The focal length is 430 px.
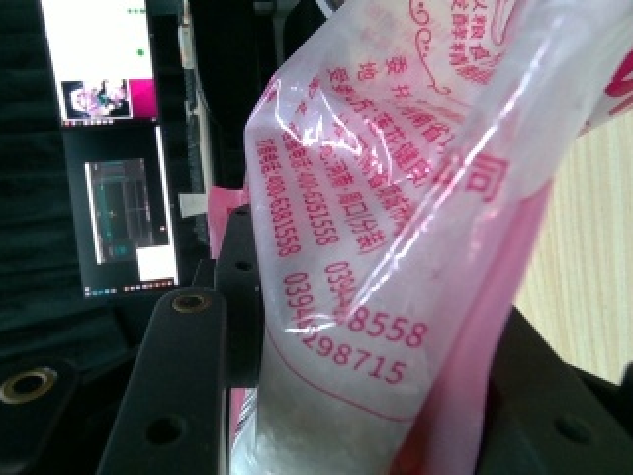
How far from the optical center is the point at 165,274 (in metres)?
2.00

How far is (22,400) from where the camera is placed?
55 mm

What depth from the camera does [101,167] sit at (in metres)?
1.92

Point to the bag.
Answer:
(359, 246)

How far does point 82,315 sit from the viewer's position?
216.1cm

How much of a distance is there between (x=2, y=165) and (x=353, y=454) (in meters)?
2.57

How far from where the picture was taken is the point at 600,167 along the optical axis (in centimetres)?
24.3

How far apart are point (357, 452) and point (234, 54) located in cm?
129.8

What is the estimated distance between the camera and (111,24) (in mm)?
1875

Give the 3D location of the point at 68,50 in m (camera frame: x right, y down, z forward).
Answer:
(-1.127, -0.850, 1.854)

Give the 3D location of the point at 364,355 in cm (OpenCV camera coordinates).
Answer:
(0.7, 1.8, 6.6)

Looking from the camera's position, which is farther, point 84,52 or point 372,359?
point 84,52

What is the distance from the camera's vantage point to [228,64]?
1.21 m

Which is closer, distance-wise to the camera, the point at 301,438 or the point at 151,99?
the point at 301,438

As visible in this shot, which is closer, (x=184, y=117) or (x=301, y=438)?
(x=301, y=438)

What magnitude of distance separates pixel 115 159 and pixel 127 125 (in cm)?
16.7

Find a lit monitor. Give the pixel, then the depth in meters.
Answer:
(107, 60), 1.894 meters

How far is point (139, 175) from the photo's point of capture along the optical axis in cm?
195.4
